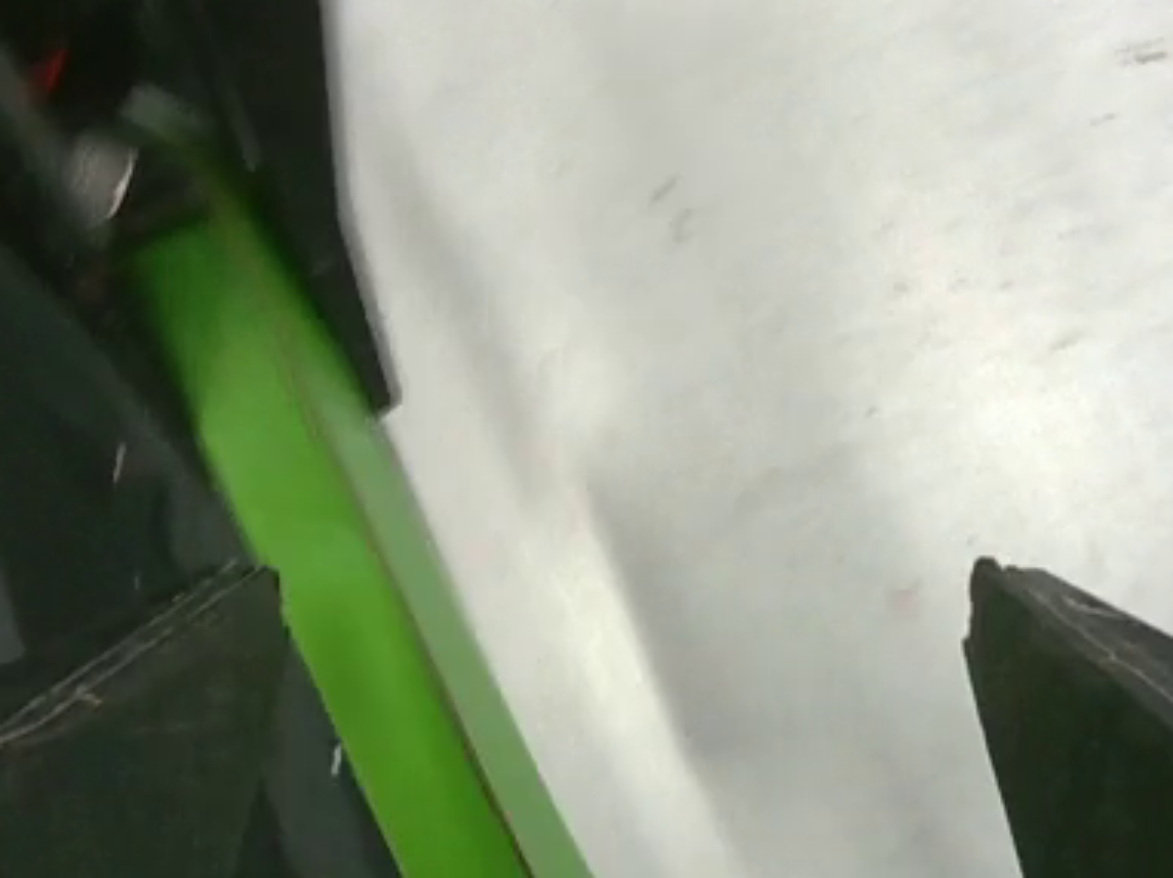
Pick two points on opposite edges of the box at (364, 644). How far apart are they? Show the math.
Actual size ≈ 2.4 cm
Edge pixels: (309, 671), (456, 600)
Apparent size = √((456 − 309)² + (671 − 600)²) = 163 px
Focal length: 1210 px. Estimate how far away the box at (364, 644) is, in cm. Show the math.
Depth = focal length × actual size ÷ apparent size = 1210 × 2.4 ÷ 163 = 17.8 cm
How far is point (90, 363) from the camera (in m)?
0.432
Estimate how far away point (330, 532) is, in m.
0.179
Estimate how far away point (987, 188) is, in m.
0.366
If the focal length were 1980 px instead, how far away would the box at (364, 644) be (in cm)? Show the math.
Depth = focal length × actual size ÷ apparent size = 1980 × 2.4 ÷ 163 = 29.2 cm
